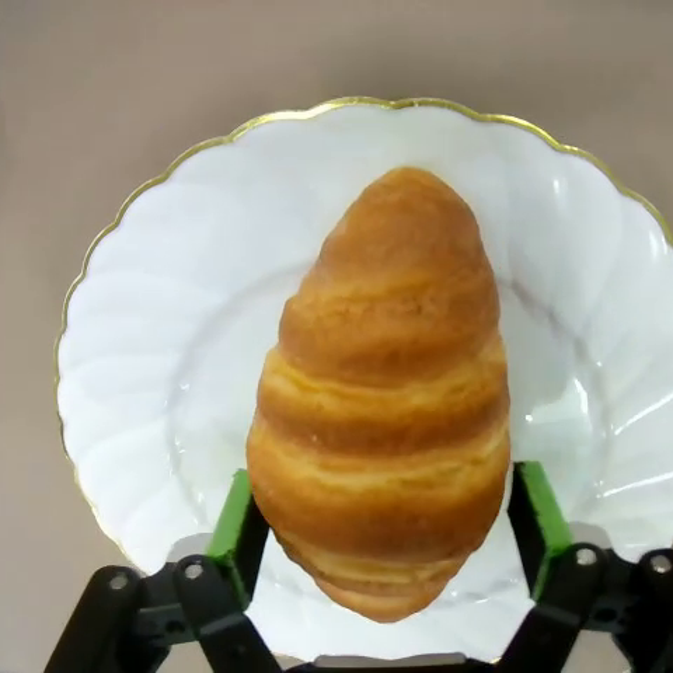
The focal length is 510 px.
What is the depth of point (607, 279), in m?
0.118
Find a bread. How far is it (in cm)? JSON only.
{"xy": [379, 447], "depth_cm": 10.3}
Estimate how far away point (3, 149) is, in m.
0.123
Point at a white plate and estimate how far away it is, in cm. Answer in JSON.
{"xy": [175, 300], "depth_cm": 12.3}
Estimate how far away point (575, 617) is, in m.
0.078
